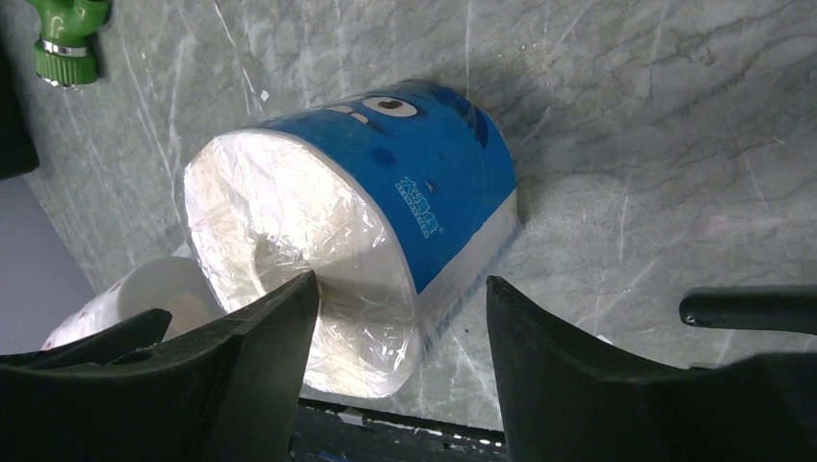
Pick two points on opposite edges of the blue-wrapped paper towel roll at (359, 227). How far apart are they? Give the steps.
True size ≈ 9.8 cm
Opposite edges: (325, 106), (404, 382)
Size in pixels = √((404 - 325)² + (382 - 106)²) = 287 px
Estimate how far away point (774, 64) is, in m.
0.138
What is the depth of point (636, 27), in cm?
15.3
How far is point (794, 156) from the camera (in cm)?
14.5
